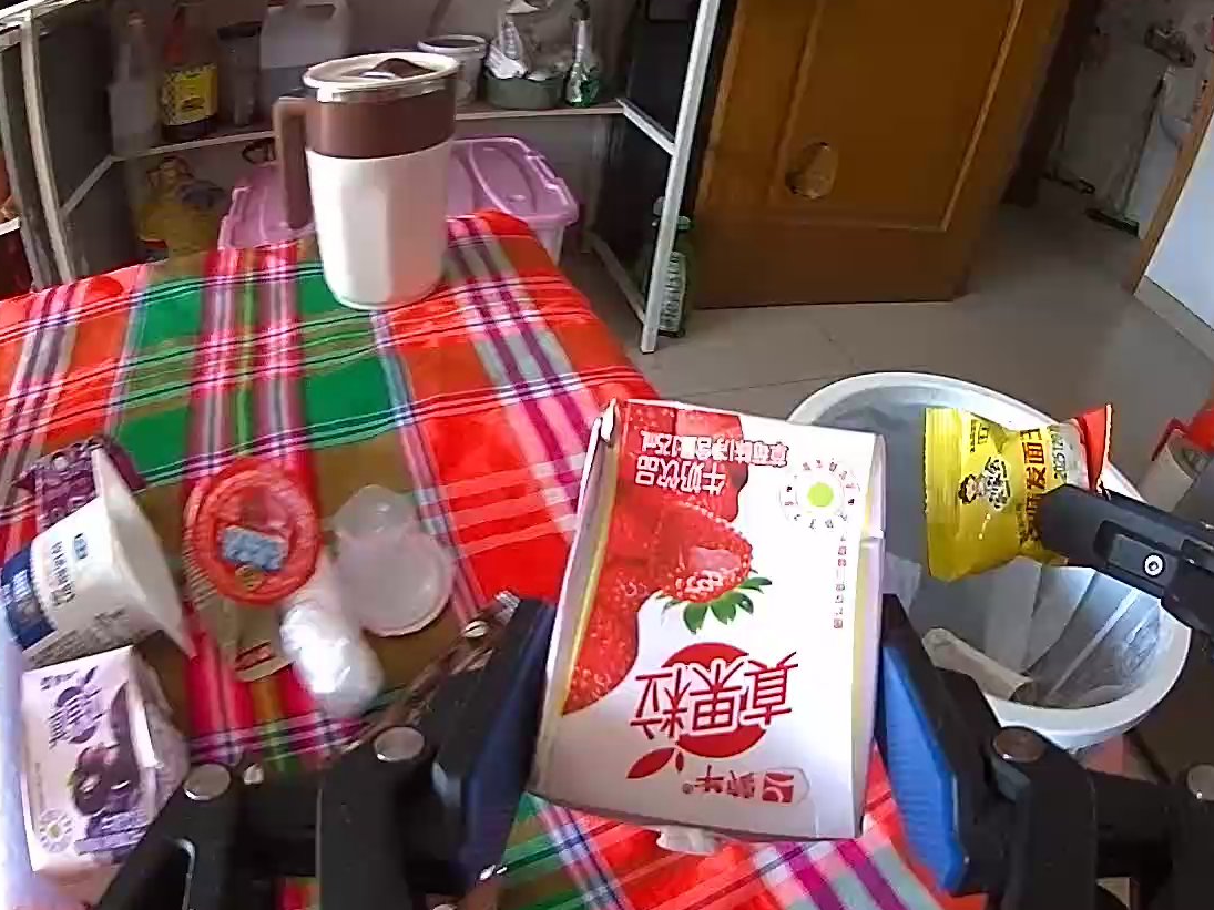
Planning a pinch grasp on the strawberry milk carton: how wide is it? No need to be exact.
2 in.
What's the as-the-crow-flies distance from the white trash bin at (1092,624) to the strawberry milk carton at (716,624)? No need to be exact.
14 in.
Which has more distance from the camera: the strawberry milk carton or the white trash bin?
The white trash bin.
